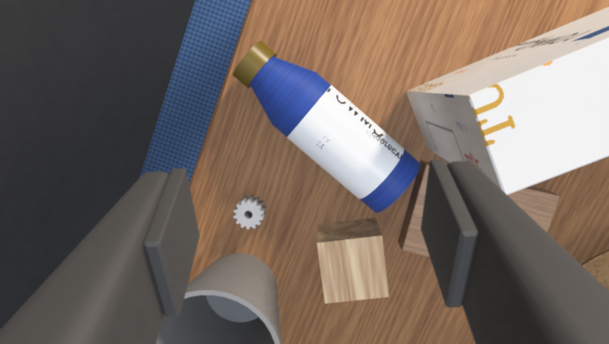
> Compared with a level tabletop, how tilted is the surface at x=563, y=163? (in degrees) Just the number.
0
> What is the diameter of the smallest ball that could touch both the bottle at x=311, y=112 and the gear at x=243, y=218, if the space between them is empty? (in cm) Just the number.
5
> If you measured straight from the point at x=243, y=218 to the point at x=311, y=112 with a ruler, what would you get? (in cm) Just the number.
10
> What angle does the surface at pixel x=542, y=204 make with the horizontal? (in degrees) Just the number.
0
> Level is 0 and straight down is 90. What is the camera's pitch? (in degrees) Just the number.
79
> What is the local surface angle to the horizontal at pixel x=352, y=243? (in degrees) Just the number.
1
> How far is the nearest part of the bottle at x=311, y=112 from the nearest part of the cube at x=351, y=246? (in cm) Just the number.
1
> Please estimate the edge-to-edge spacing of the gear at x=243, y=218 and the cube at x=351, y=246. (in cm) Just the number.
4
